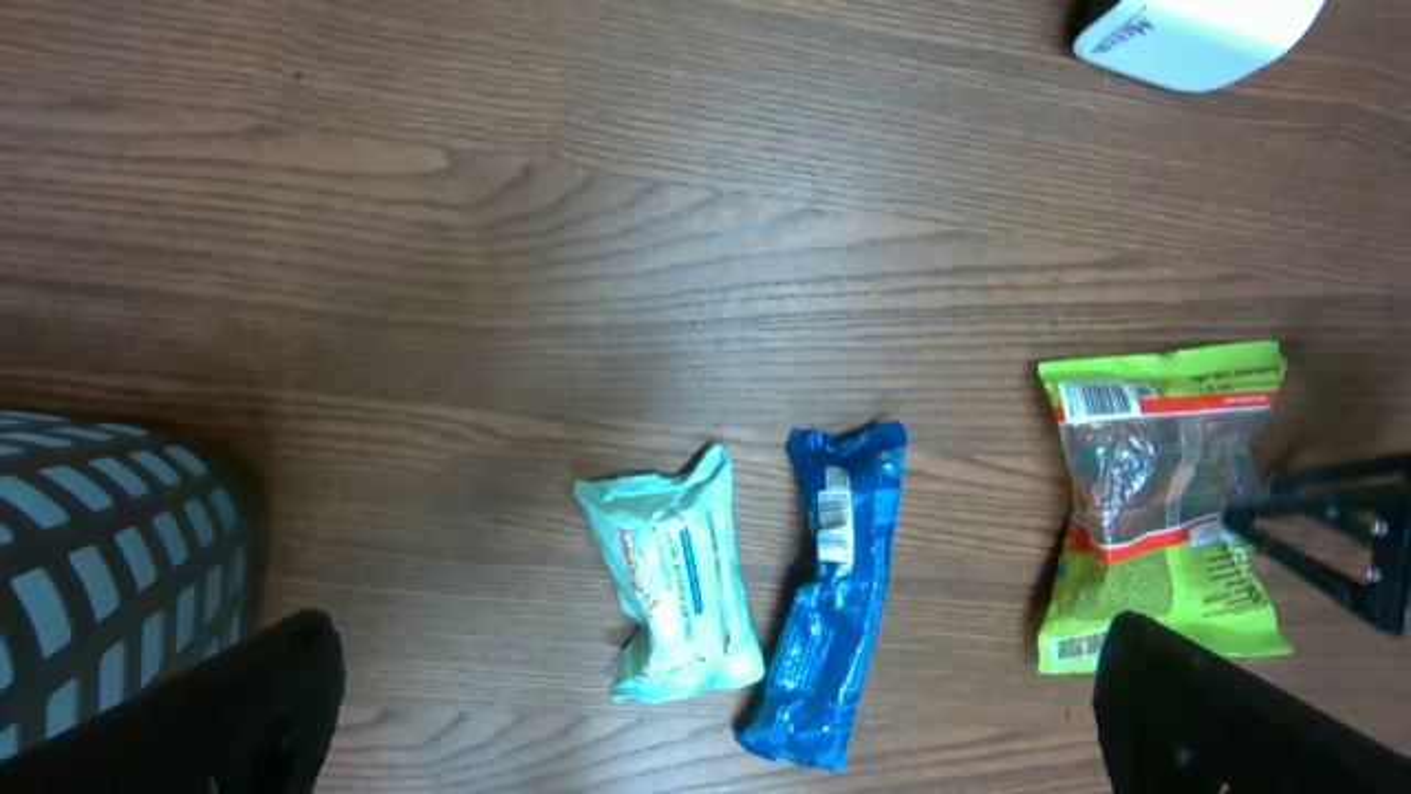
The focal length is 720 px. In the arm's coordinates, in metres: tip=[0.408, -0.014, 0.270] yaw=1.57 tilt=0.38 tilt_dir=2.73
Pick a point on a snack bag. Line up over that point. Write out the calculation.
Snack bag: at (658, 517)
Where the gripper would land: (621, 406)
Offset right in the image ≈ 0.016 m
Offset up in the image ≈ -0.048 m
Image right, in the arm's axes = (cos(yaw), sin(yaw)) = (cos(1.57), sin(1.57)) = (0.001, 1.000)
Image up, in the arm's axes = (-sin(yaw), cos(yaw)) = (-1.000, 0.001)
Move = offset right × image right + offset up × image up = 0.016 × (0.001, 1.000) + (-0.048) × (-1.000, 0.001) = (0.048, 0.016) m
Goal = tip + move = (0.408, -0.014) + (0.048, 0.016) = (0.456, 0.002) m
Distance to move = √(0.048² + 0.016²) = 0.051 m
Lined up before moving (within 0.02 m)? 0.051 ≥ 0.02, so no
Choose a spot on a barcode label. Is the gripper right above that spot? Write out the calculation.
Barcode label: at (1094, 400)
Where the gripper would land: (621, 406)
Offset right in the image ≈ 0.254 m
Offset up in the image ≈ 0.004 m
Image right, in the arm's axes = (cos(yaw), sin(yaw)) = (cos(1.57), sin(1.57)) = (0.001, 1.000)
Image up, in the arm's axes = (-sin(yaw), cos(yaw)) = (-1.000, 0.001)
Move = offset right × image right + offset up × image up = 0.254 × (0.001, 1.000) + 0.004 × (-1.000, 0.001) = (-0.004, 0.254) m
Goal = tip + move = (0.408, -0.014) + (-0.004, 0.254) = (0.404, 0.240) m
Distance to move = √((-0.004)² + 0.254²) = 0.254 m
Lined up (within 0.02 m)? 0.254 ≥ 0.02, so no
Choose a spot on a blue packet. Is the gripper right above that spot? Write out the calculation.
Blue packet: at (849, 464)
Where the gripper would land: (621, 406)
Offset right in the image ≈ 0.114 m
Offset up in the image ≈ -0.027 m
Image right, in the arm's axes = (cos(yaw), sin(yaw)) = (cos(1.57), sin(1.57)) = (0.001, 1.000)
Image up, in the arm's axes = (-sin(yaw), cos(yaw)) = (-1.000, 0.001)
Move = offset right × image right + offset up × image up = 0.114 × (0.001, 1.000) + (-0.027) × (-1.000, 0.001) = (0.027, 0.114) m
Goal = tip + move = (0.408, -0.014) + (0.027, 0.114) = (0.435, 0.100) m
Distance to move = √(0.027² + 0.114²) = 0.117 m
Lined up (within 0.02 m)? 0.117 ≥ 0.02, so no
